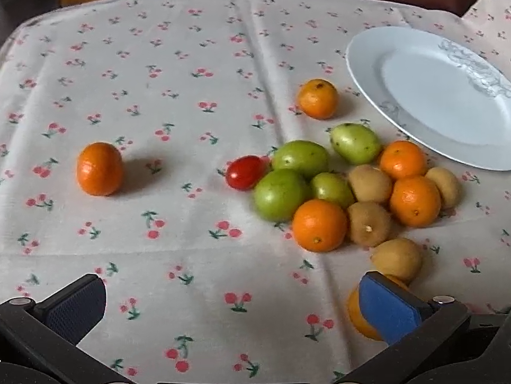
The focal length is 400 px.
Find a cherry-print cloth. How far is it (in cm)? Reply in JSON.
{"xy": [191, 81], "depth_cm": 31.6}
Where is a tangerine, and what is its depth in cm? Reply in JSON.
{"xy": [403, 158], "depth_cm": 24.3}
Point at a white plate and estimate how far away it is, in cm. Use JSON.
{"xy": [435, 88], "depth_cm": 33.3}
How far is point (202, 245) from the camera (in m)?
0.22
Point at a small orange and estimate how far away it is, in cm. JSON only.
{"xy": [100, 170], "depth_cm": 22.0}
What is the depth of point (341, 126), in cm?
26.3
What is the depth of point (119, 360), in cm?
17.3
